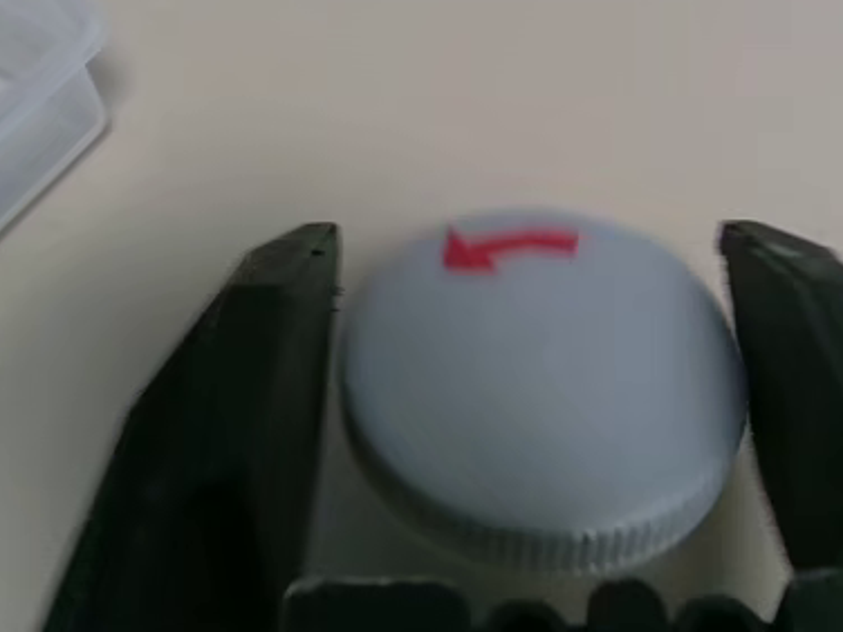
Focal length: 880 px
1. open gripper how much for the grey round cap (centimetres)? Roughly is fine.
5 centimeters.
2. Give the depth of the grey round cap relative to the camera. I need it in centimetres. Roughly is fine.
10 centimeters.
